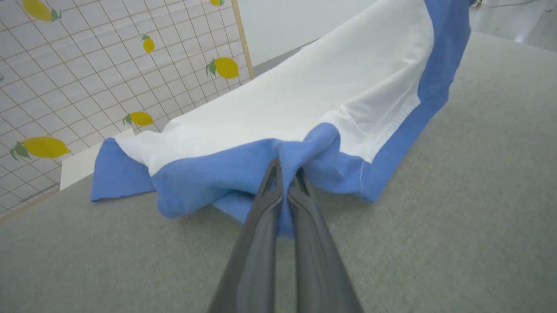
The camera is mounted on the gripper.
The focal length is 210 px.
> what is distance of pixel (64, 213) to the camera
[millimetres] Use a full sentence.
From the lens, pixel (64, 213) is about 213 millimeters away.
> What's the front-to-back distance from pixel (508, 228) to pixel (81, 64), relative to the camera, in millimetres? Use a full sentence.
Relative to the camera, pixel (81, 64) is deeper than pixel (508, 228) by 389 millimeters.
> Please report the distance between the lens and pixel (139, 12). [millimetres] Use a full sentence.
Looking through the camera, pixel (139, 12) is about 549 millimeters away.
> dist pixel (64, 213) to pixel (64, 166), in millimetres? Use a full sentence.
The distance of pixel (64, 213) from pixel (64, 166) is about 573 millimeters.
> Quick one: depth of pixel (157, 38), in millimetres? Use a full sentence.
In camera coordinates, pixel (157, 38) has a depth of 606 millimeters.
